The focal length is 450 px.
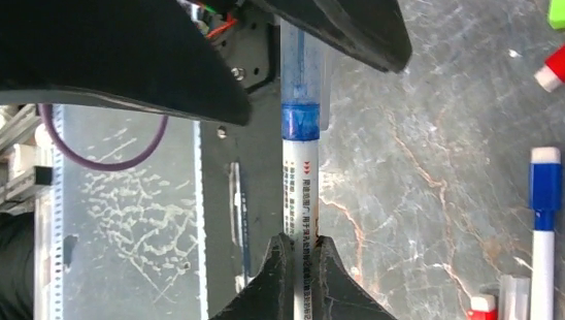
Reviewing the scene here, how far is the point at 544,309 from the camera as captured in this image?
20.2 centimetres

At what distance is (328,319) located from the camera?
7.8cm

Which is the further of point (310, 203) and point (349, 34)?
point (310, 203)

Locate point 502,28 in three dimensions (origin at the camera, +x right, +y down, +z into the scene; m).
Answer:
(0.121, -0.072, 0.242)

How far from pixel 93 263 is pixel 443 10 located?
50.4cm

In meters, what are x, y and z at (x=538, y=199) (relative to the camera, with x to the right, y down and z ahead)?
(0.125, 0.019, 0.207)

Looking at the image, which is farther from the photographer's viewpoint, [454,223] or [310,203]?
[454,223]

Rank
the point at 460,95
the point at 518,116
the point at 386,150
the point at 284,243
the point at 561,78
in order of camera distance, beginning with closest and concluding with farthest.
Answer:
the point at 284,243 < the point at 561,78 < the point at 518,116 < the point at 460,95 < the point at 386,150

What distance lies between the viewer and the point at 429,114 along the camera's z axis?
0.267 m

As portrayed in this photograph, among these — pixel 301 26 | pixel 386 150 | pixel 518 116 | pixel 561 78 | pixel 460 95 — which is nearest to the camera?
pixel 301 26

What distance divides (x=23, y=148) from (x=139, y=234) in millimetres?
400

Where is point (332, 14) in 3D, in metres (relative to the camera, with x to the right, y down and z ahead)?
(0.012, -0.033, 0.104)

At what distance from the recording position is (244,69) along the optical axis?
1.265ft

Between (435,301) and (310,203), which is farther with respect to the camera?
(435,301)

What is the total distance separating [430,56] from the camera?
272 mm

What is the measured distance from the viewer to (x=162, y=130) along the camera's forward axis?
0.470 metres

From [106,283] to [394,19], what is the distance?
0.517 m

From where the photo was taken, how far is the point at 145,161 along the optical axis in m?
0.499

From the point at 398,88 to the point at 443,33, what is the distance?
0.136ft

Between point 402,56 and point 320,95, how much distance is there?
26mm

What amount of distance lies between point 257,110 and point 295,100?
9.75 inches

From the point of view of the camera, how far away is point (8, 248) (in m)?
0.844

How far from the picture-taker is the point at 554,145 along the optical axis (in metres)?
0.216
